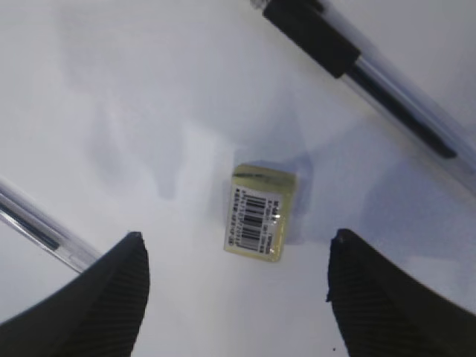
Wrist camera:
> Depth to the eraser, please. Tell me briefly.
Its depth is about 12.9 cm.
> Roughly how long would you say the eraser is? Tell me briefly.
Around 3.4 cm, longest side.
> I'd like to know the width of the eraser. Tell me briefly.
It measures about 2.1 cm.
